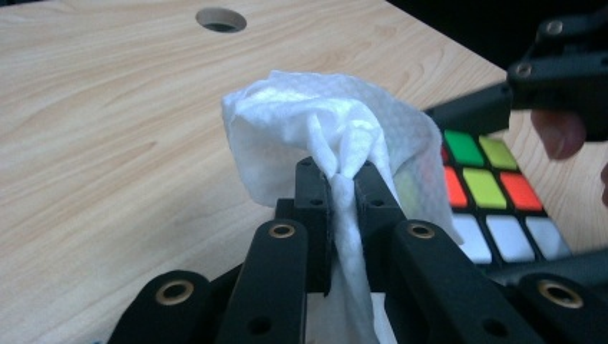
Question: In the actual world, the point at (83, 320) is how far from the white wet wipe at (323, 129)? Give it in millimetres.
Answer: 133 millimeters

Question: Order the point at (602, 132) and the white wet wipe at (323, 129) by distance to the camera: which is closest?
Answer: the white wet wipe at (323, 129)

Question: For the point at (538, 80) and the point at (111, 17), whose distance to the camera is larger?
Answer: the point at (111, 17)

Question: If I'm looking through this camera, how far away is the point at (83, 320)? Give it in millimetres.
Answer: 133 millimeters

